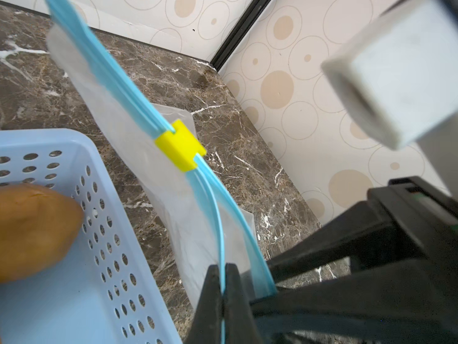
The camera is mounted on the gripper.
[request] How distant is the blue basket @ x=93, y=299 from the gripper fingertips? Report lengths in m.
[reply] The blue basket is 0.153 metres away.
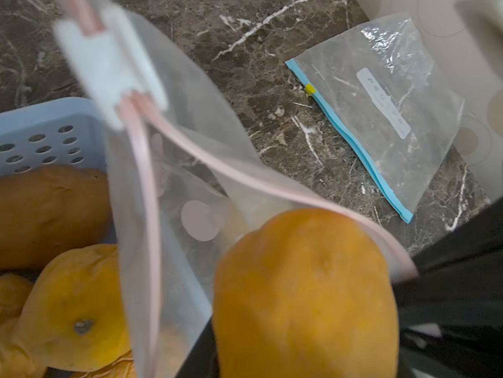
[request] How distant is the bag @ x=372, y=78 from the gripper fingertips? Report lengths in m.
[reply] The bag @ x=372, y=78 is 0.435 metres away.
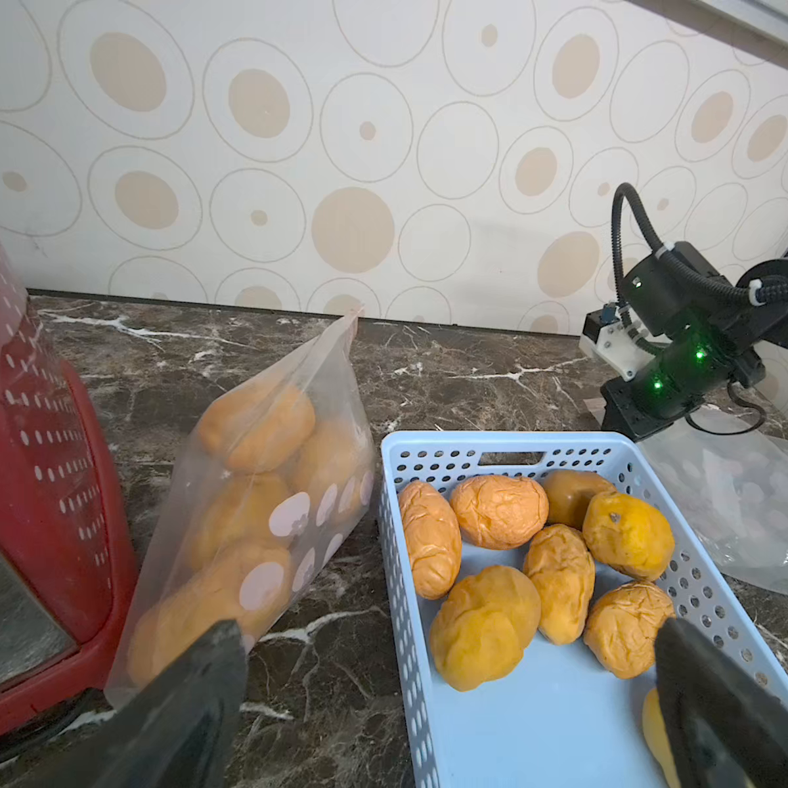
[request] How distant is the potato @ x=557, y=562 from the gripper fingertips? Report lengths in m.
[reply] The potato @ x=557, y=562 is 0.281 metres away.
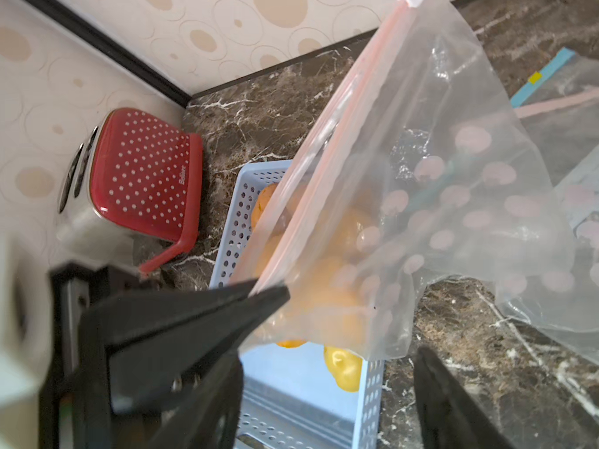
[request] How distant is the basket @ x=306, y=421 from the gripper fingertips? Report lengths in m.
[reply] The basket is 0.358 metres away.
